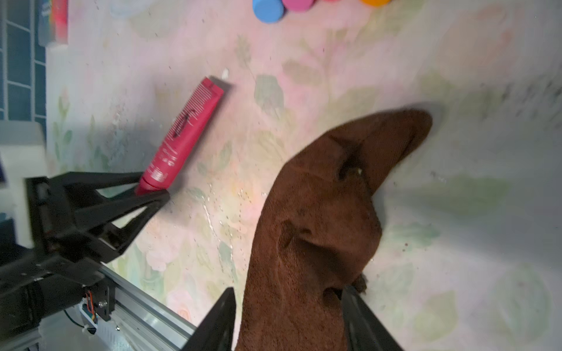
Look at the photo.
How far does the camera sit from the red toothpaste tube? 9.0 inches
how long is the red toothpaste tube 5.4 inches
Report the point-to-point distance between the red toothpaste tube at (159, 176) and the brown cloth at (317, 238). 7.5 inches
